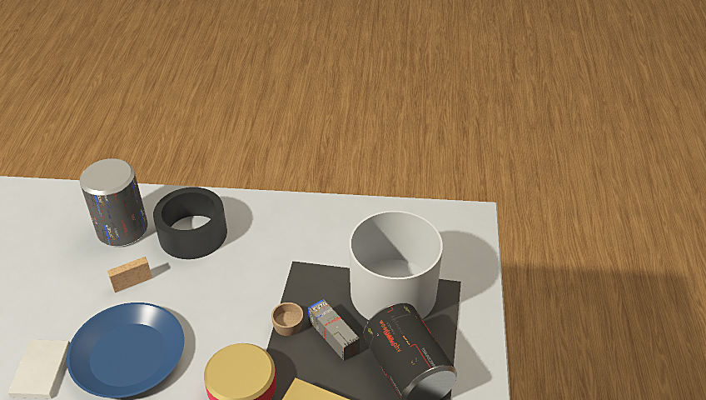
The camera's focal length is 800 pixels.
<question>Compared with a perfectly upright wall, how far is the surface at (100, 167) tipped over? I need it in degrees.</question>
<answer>90</answer>
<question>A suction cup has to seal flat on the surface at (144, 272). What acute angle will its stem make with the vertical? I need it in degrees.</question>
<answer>90</answer>
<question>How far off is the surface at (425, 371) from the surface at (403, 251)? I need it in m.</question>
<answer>0.24</answer>
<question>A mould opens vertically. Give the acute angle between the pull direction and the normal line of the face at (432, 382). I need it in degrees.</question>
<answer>90</answer>
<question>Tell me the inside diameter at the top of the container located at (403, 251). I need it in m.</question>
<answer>0.11</answer>
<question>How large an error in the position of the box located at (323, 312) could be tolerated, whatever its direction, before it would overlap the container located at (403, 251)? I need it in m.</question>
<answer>0.04</answer>
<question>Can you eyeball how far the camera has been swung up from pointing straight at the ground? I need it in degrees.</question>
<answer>46</answer>
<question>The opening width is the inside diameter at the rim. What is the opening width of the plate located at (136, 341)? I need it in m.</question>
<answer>0.14</answer>
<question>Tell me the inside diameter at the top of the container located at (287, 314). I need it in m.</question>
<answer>0.04</answer>
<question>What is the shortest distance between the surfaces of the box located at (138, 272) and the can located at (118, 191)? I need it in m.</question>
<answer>0.06</answer>
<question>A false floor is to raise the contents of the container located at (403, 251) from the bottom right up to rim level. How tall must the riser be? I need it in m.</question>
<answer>0.09</answer>
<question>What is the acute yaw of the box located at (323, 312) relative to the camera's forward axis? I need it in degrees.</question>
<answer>36</answer>
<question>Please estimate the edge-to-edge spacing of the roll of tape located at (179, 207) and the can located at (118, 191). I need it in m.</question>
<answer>0.02</answer>
